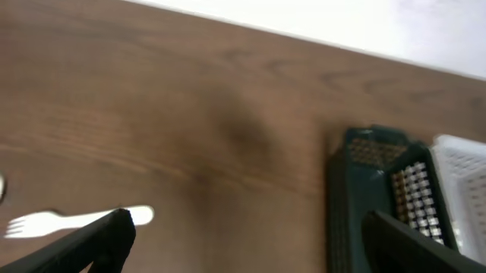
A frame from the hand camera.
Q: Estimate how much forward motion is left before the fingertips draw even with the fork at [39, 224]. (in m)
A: ~0.143 meters
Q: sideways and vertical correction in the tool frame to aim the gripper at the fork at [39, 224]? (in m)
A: left by 0.243 meters / down by 0.149 meters
